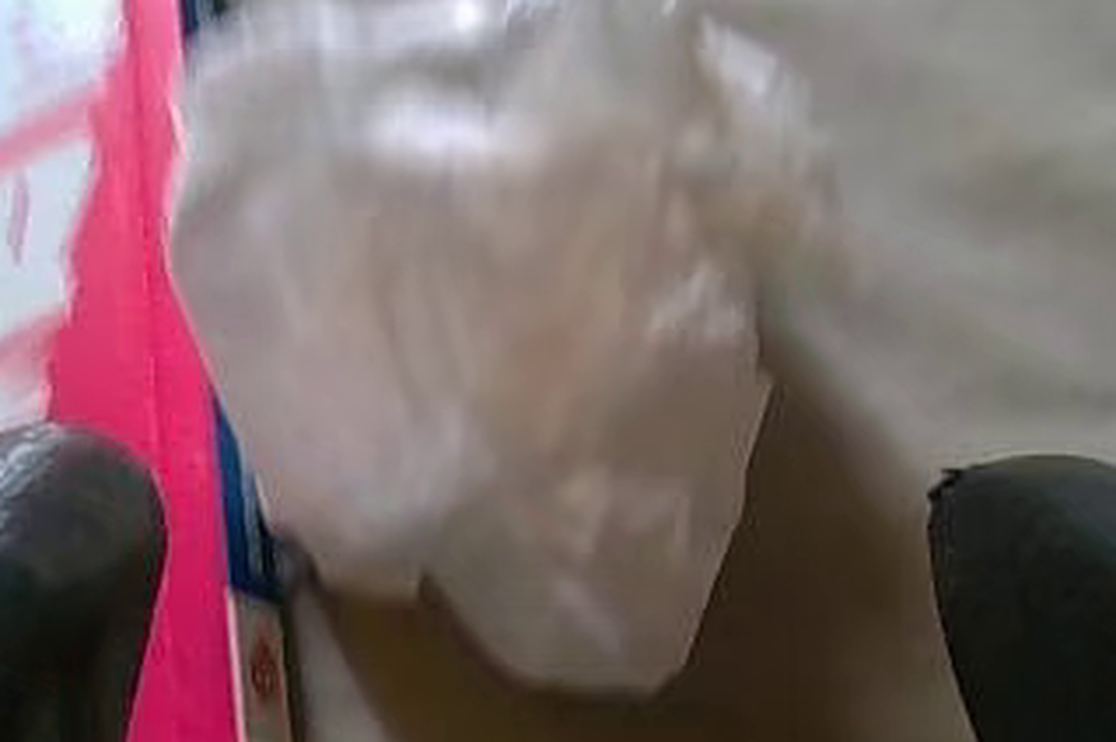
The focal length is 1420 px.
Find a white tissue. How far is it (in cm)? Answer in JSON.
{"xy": [481, 215], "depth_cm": 11.9}
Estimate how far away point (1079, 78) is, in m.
0.166
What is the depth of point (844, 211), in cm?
16.1
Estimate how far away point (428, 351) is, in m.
0.123
